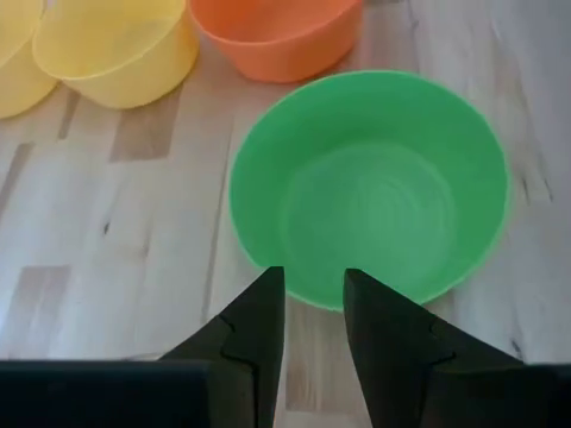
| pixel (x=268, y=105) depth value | 26.0 centimetres |
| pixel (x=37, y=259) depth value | 24.7 centimetres |
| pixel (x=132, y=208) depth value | 24.8 centimetres |
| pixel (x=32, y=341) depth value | 22.2 centimetres |
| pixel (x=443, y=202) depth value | 19.8 centimetres |
